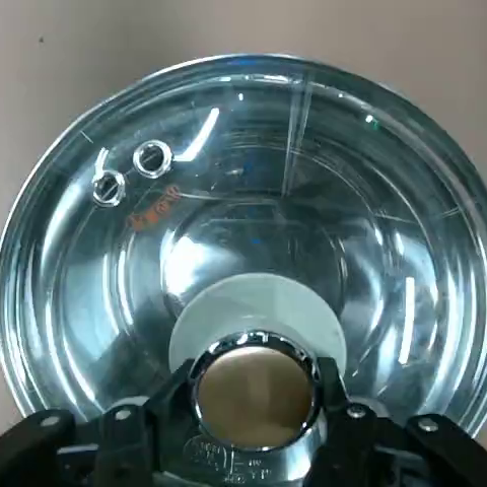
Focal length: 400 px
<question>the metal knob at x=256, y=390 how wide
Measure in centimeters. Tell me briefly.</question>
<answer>The real width of the metal knob at x=256, y=390 is roughly 3.8cm.</answer>
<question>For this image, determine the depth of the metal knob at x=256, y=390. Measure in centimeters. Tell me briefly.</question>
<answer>The metal knob at x=256, y=390 has a depth from the camera of 13.0cm.</answer>
